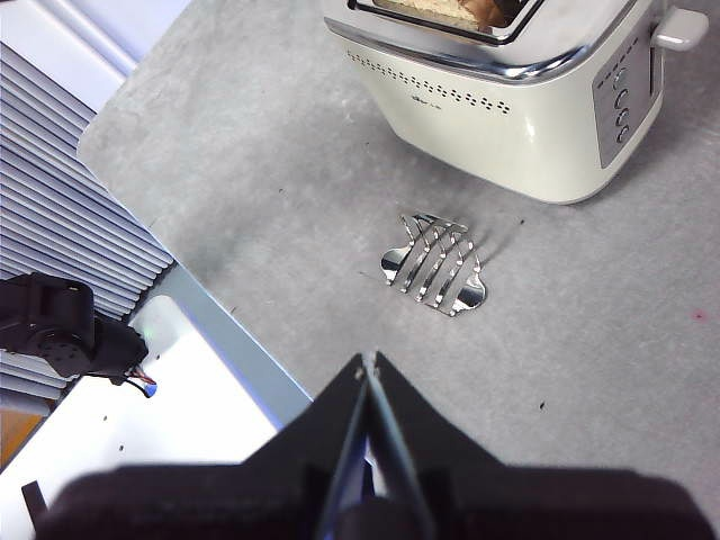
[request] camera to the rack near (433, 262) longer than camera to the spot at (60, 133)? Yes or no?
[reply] no
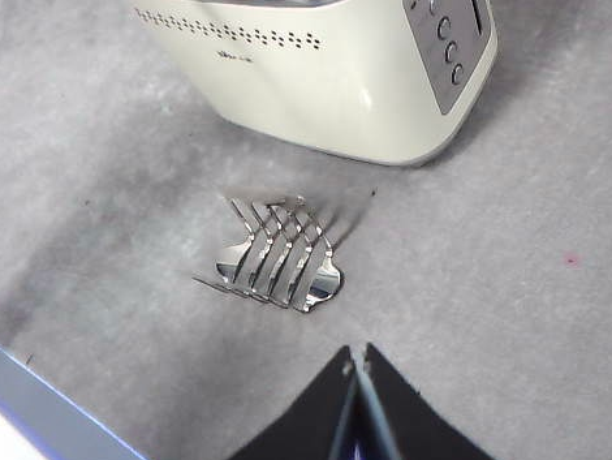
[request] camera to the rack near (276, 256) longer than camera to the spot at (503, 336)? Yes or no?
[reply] yes
